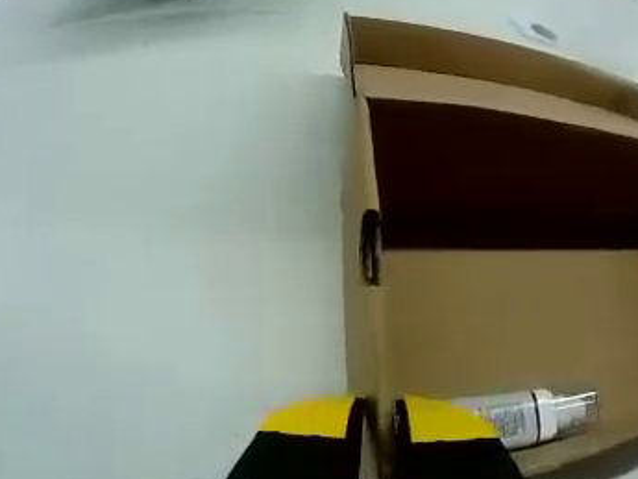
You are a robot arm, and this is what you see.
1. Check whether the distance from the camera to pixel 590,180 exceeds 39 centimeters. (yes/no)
no
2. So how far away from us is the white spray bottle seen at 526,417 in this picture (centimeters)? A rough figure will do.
15
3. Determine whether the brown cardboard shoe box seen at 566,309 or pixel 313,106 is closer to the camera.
brown cardboard shoe box seen at 566,309
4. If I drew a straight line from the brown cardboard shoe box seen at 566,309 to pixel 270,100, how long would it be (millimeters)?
265
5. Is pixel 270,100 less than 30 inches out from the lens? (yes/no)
yes
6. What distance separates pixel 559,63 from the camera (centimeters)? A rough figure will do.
28
